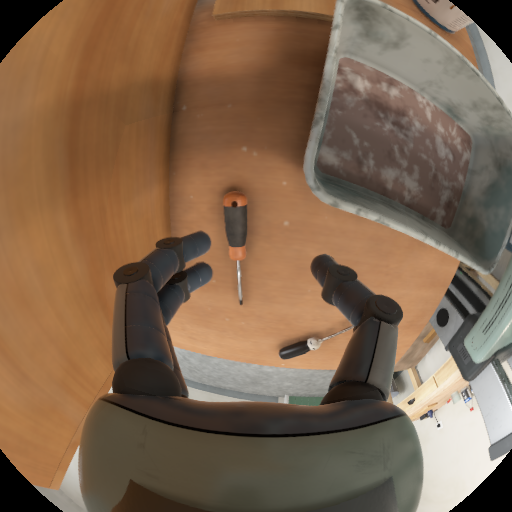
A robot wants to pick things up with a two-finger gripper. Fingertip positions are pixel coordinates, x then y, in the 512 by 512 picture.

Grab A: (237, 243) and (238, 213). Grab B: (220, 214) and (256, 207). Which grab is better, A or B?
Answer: B

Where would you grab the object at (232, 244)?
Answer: [[221, 224], [255, 226]]

